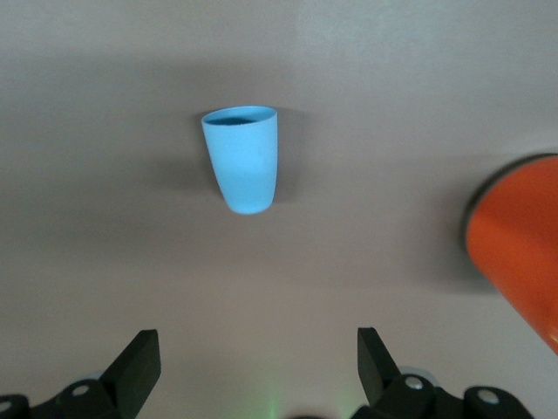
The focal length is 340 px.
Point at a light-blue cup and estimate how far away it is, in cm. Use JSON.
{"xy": [241, 133], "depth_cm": 31.8}
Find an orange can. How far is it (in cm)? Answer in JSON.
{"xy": [510, 224], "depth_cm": 35.9}
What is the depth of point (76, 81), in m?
0.36
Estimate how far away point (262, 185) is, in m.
0.36
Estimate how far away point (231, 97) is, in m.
0.37
